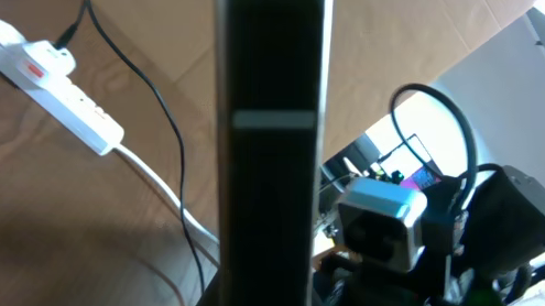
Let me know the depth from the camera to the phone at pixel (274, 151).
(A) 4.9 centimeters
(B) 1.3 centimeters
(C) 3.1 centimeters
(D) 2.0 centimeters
(A) 4.9 centimeters
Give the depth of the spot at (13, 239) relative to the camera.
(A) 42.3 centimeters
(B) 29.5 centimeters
(B) 29.5 centimeters
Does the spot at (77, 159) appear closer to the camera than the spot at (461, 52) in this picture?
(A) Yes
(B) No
(A) Yes
